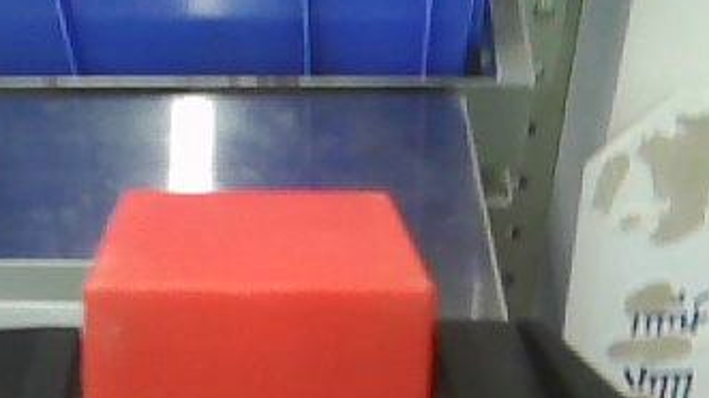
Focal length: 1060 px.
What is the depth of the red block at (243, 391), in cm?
10.2
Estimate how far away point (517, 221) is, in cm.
82.2
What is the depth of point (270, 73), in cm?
60.7
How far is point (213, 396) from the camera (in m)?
0.102
